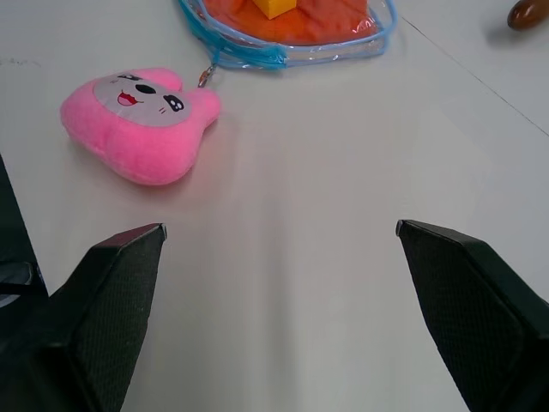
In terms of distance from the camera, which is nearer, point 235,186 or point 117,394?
point 117,394

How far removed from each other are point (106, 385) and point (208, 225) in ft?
0.577

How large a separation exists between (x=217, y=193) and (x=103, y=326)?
0.619 ft

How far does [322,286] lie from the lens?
0.216 metres

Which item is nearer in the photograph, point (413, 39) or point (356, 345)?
point (356, 345)

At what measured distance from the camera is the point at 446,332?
0.252 feet

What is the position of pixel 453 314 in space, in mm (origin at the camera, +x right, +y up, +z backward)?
(41, -24, -74)

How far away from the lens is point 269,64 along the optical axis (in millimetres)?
295

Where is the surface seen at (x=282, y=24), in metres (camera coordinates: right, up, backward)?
(0.013, 0.171, -0.317)

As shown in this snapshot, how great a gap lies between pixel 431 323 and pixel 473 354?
16 millimetres

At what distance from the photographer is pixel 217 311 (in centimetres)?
21.0

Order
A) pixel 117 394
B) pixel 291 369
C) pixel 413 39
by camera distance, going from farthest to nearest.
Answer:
1. pixel 413 39
2. pixel 291 369
3. pixel 117 394

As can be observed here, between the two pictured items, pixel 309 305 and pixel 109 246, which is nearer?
pixel 109 246

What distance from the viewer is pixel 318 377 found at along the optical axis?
0.624ft

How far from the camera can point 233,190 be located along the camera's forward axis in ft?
0.819

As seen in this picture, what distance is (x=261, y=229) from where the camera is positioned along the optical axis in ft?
0.773

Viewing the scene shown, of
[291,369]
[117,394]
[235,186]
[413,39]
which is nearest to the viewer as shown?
[117,394]

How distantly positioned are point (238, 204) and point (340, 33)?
0.201 metres

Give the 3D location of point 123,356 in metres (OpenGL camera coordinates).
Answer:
(-0.030, -0.032, -0.071)

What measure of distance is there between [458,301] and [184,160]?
0.582ft

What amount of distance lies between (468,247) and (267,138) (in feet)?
0.704

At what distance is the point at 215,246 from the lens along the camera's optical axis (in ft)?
0.754

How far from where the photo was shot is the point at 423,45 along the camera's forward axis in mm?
338
